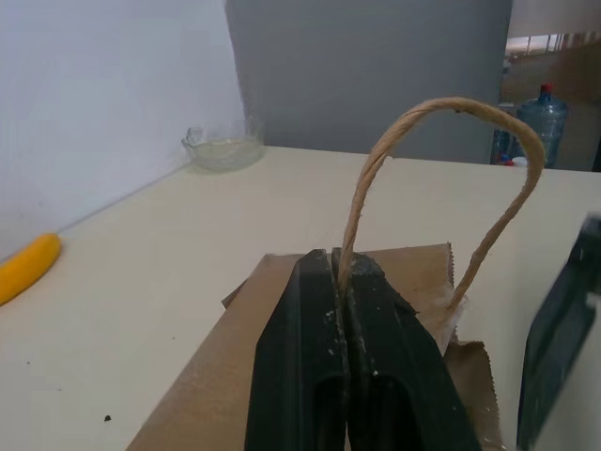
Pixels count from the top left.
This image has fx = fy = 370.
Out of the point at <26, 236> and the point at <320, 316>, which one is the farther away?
Of the point at <26, 236> and the point at <320, 316>, the one sitting further away is the point at <26, 236>.
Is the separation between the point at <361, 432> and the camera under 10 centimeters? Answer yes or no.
Yes.
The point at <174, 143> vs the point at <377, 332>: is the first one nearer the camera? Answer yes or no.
No.
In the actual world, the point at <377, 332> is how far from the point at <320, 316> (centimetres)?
The distance of the point at <377, 332> from the point at <320, 316> is about 1.0 centimeters.
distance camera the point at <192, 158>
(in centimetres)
From the lens, the point at <192, 158> is about 71.3 centimeters away.
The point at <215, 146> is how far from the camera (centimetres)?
The distance between the lens and the point at <215, 146> is 67.2 centimeters.
